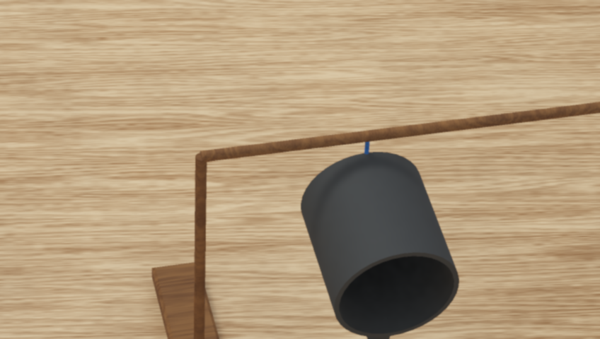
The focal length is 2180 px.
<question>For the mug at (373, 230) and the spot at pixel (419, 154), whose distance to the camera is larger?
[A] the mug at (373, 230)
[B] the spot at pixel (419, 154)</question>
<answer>B</answer>
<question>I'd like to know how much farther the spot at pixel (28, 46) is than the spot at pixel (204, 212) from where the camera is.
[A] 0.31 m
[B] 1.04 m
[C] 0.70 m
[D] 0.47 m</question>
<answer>A</answer>
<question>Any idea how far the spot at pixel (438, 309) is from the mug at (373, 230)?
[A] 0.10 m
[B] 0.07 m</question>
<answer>B</answer>
